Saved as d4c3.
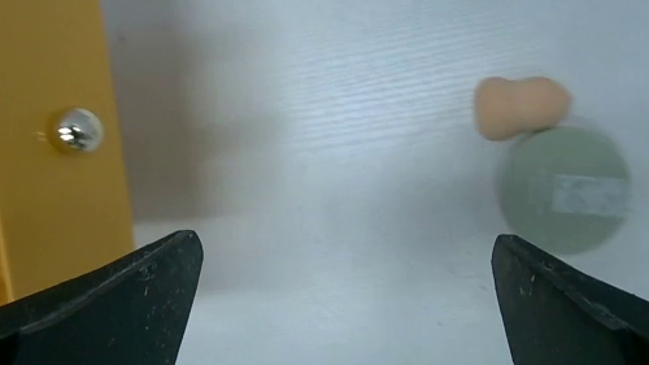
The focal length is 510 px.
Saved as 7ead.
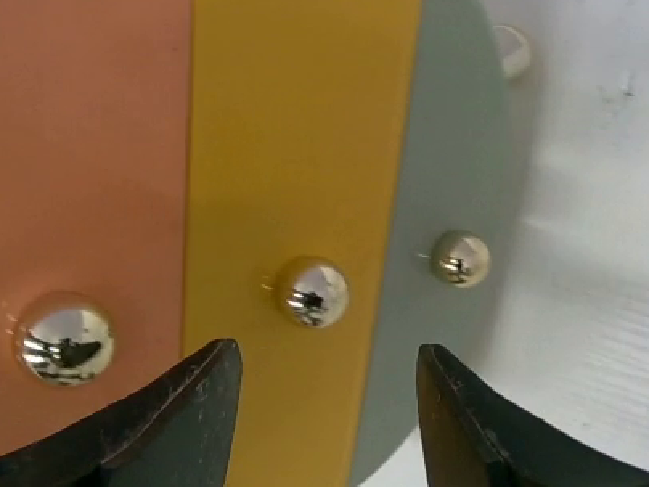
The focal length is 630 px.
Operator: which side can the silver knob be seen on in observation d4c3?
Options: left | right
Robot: left
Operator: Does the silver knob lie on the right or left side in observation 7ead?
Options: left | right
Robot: right
